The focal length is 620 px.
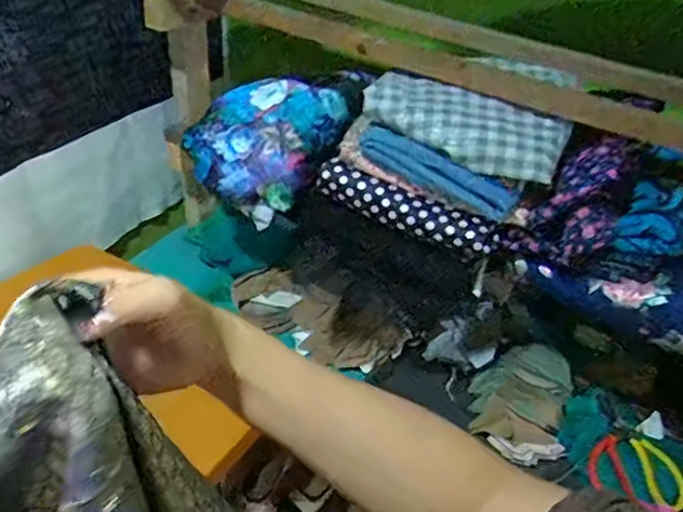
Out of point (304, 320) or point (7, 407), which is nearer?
point (7, 407)

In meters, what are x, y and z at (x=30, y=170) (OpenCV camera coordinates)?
(-0.473, -0.131, 0.930)

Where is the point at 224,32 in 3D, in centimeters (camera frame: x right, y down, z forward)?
(-22.6, -43.0, 119.3)

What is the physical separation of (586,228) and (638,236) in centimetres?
6.0

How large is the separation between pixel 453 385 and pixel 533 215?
0.34m

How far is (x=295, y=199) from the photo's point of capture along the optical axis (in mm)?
887

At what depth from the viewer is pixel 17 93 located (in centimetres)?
88.0

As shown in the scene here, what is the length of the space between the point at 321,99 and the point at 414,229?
0.966ft

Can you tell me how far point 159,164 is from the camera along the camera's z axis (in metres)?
1.18

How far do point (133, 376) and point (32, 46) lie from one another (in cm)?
72.1

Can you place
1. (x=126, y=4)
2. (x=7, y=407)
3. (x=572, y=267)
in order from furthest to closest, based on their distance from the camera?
(x=126, y=4) > (x=572, y=267) > (x=7, y=407)

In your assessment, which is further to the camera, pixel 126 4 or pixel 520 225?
pixel 126 4

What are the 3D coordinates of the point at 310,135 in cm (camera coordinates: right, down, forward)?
(-4.5, -17.5, 90.2)

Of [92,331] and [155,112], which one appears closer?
[92,331]

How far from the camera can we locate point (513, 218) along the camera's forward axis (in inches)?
28.44

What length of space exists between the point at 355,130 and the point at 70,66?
1.603 ft

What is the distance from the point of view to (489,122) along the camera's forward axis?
0.69 meters

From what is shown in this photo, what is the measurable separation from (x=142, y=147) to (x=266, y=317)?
1.286ft

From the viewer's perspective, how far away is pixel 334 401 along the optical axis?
36.8 centimetres

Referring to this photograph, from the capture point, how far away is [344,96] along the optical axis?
0.94 metres

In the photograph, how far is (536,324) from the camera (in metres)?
1.05

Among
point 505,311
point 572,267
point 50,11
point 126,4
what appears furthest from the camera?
point 505,311

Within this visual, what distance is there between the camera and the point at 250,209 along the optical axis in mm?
910
